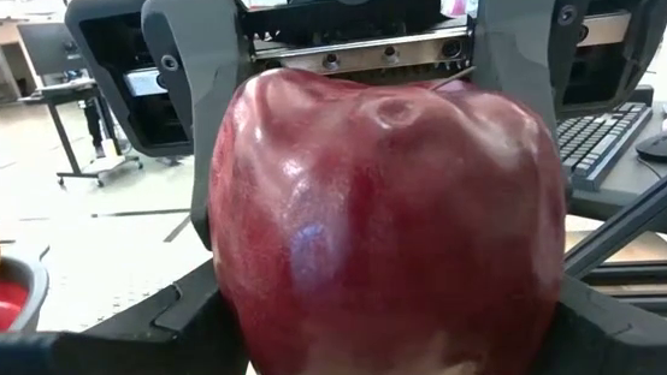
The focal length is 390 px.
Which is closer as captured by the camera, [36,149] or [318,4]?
[318,4]

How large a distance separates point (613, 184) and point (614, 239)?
0.209 meters

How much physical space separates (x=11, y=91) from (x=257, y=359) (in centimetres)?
616.8

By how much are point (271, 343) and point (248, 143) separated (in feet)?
0.109

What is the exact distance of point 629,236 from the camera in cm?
37.4

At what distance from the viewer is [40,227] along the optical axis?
9.283 feet

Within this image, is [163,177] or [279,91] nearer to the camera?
[279,91]

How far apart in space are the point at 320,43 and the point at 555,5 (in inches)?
2.80

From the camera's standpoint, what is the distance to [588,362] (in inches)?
2.46

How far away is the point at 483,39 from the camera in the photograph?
10.4cm

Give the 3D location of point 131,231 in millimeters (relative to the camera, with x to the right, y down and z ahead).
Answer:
(-1365, 297, 2619)

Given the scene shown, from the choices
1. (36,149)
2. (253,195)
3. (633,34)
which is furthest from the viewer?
(36,149)

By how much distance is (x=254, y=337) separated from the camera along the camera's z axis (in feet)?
0.221

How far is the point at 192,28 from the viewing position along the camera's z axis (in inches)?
4.45

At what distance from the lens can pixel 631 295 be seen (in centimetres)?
41.6

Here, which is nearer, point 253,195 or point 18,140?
point 253,195

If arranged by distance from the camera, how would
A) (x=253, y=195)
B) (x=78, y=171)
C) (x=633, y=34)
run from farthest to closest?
(x=78, y=171), (x=633, y=34), (x=253, y=195)

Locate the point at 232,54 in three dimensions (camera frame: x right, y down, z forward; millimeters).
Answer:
(-29, -38, 112)

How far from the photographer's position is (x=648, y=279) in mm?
436

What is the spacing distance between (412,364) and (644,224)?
1.366 feet

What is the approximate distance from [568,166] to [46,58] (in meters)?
3.982

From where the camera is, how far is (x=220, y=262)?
0.070m

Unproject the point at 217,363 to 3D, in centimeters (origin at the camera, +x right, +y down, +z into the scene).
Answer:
(-2.2, 3.3, 7.3)
